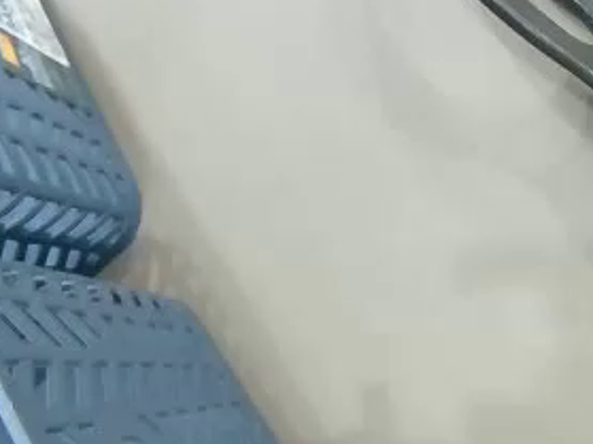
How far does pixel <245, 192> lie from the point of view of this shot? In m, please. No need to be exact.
Close to 0.28 metres.
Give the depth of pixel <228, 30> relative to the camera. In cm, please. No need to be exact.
Around 29 centimetres.
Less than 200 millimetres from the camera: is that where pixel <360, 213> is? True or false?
False
